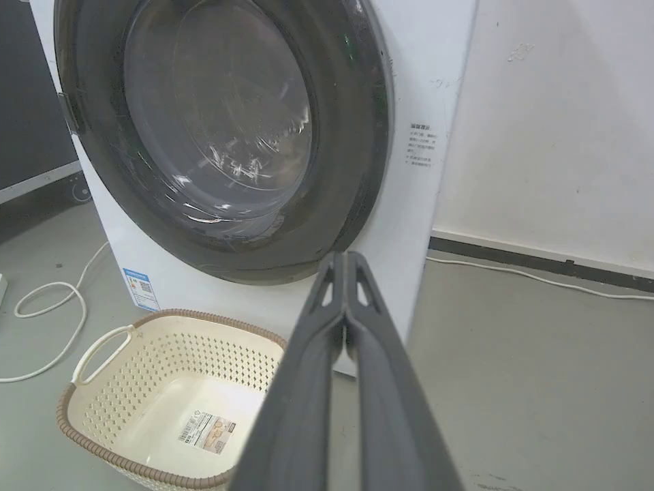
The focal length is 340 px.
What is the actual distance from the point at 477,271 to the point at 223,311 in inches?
27.64

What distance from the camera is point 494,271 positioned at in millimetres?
949

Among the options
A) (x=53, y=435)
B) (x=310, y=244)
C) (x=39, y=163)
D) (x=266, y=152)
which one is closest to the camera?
(x=310, y=244)

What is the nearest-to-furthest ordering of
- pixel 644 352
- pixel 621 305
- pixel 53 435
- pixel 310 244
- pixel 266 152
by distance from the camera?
1. pixel 310 244
2. pixel 266 152
3. pixel 53 435
4. pixel 644 352
5. pixel 621 305

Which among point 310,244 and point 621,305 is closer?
point 310,244

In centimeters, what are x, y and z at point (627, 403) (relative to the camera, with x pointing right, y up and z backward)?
(57.8, -30.5, -60.3)

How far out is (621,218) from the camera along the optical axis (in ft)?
2.628

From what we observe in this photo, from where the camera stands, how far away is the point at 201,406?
1.973 feet

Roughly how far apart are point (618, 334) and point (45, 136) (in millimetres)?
1715

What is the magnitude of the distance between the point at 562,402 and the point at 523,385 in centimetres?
7.1

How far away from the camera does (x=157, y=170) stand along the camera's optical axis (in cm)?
53.3

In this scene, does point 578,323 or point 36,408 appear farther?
point 578,323

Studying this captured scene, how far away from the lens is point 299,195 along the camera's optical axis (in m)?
0.412

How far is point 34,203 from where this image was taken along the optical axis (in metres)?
1.262

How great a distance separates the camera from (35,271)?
939mm

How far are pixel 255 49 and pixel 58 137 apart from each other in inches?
42.04

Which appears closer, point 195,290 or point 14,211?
point 195,290

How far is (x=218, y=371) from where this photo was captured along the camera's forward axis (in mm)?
636

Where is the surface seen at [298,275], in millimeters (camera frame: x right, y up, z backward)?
(-41, -41, -470)

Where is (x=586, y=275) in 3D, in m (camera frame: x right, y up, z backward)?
(0.722, -0.083, -0.892)

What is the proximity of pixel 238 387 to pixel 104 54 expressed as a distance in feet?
1.868

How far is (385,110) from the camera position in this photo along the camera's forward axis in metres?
0.317

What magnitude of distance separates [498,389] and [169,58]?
2.601 ft
